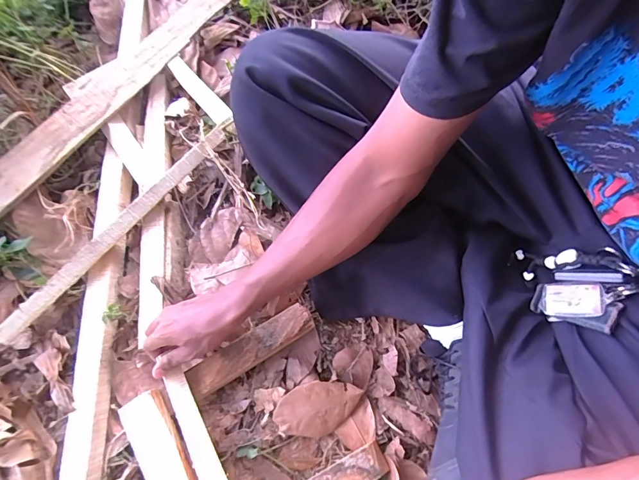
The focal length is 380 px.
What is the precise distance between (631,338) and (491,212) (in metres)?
0.176

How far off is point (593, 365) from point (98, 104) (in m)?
0.713

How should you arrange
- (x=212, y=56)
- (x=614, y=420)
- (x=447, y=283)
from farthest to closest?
(x=212, y=56), (x=447, y=283), (x=614, y=420)

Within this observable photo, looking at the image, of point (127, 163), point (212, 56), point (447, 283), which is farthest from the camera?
point (212, 56)

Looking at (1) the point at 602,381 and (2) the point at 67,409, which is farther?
(2) the point at 67,409

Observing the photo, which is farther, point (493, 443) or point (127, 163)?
point (127, 163)

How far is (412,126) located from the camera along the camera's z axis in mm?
312

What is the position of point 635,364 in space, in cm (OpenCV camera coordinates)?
(29.2, 11.5, 35.2)

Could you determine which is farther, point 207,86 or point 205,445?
point 207,86

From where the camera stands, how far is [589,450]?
311mm

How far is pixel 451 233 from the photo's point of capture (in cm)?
44.0

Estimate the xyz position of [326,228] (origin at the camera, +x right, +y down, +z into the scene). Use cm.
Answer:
(0.7, -1.1, 38.5)

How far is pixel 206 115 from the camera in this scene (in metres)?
0.613

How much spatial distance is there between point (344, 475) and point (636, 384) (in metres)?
0.318

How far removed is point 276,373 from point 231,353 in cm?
6.8

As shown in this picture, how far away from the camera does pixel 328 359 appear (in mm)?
527

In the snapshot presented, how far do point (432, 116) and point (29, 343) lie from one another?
23.51 inches

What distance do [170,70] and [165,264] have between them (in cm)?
31.8

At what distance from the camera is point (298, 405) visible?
0.487 meters

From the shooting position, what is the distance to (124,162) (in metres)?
0.580

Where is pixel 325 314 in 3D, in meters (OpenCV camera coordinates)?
(0.009, 0.108, 0.549)

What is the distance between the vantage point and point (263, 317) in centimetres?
54.0

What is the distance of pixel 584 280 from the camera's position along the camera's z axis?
0.387m
